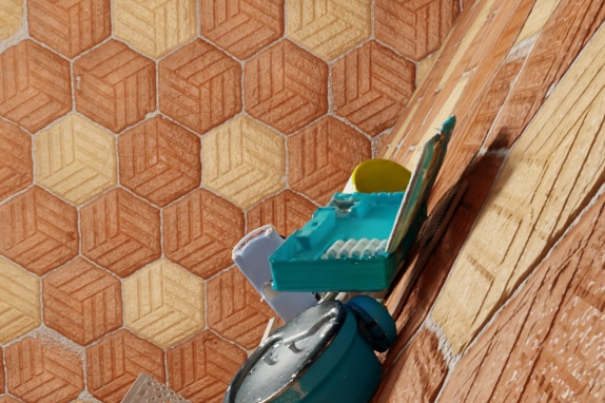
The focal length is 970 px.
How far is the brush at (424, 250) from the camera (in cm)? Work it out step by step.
Opposite edges: (460, 180), (388, 309)
Actual size parallel to the image plane ~ 12.2 cm
Apparent size = sqrt((460 - 388)**2 + (309 - 180)**2) = 148 px
Distance = focal length * actual size / apparent size = 970 * 12.2 / 148 = 80.0 cm
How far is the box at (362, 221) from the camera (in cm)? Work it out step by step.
Opposite edges: (272, 281), (455, 121)
Actual size parallel to the image plane ~ 20.2 cm
Apparent size = sqrt((455 - 272)**2 + (281 - 121)**2) = 243 px
Distance = focal length * actual size / apparent size = 970 * 20.2 / 243 = 80.6 cm
